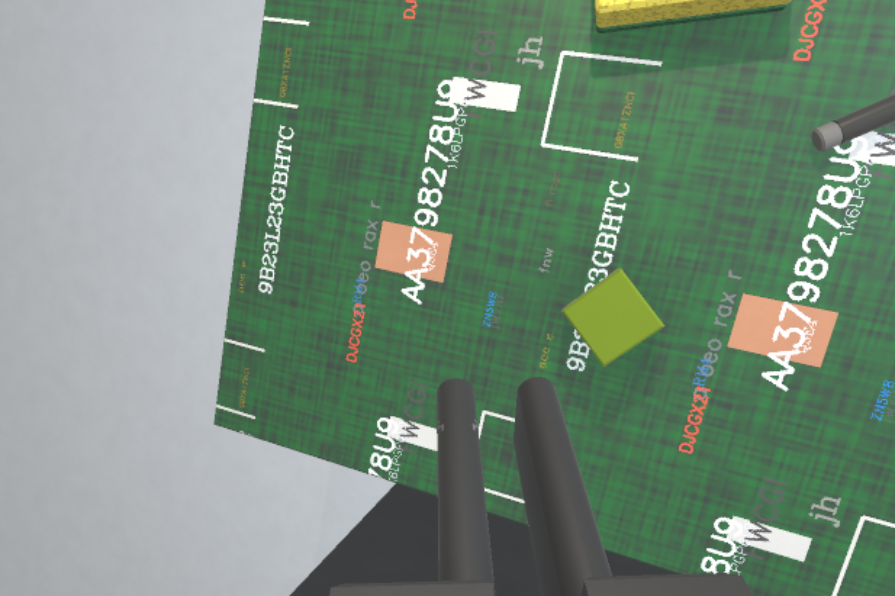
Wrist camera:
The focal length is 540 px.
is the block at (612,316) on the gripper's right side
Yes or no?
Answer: yes
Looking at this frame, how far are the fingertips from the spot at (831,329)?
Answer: It measures 243 millimeters.
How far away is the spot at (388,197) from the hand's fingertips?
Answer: 241 millimeters away.
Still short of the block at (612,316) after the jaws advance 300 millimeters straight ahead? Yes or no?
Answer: no
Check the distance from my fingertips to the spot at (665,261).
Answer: Estimated at 215 millimeters.
